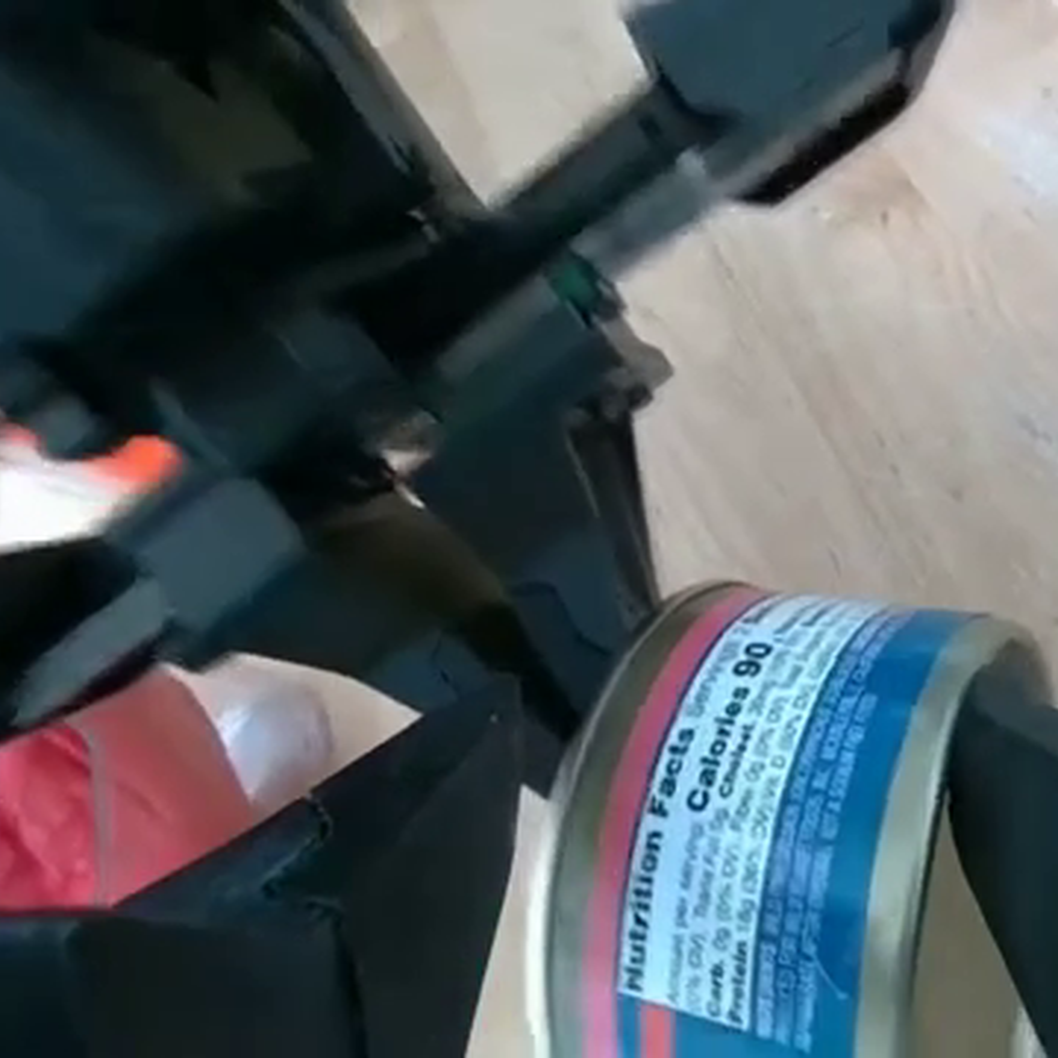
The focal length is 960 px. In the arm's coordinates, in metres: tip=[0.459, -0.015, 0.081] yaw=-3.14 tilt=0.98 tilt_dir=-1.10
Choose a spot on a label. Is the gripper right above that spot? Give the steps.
Label: pixel (724, 794)
Going straight down, the gripper lands at: (724, 704)
Gap right in the picture ≈ 0.002 m
Gap up in the picture ≈ -0.011 m
Picture right, in the arm's axes = (cos(yaw), sin(yaw)) = (cos(-3.14), sin(-3.14)) = (-1.000, -0.002)
Picture up, in the arm's axes = (-sin(yaw), cos(yaw)) = (0.002, -1.000)
Move = gap right × picture right + gap up × picture up = 0.002 × (-1.000, -0.002) + (-0.011) × (0.002, -1.000) = (-0.002, 0.011) m
New position = tip + move = (0.459, -0.015) + (-0.002, 0.011) = (0.457, -0.004) m
Length of the move = √((-0.002)² + 0.011²) = 0.011 m
Lined up (within 0.02 m)? 0.011 < 0.02, so yes
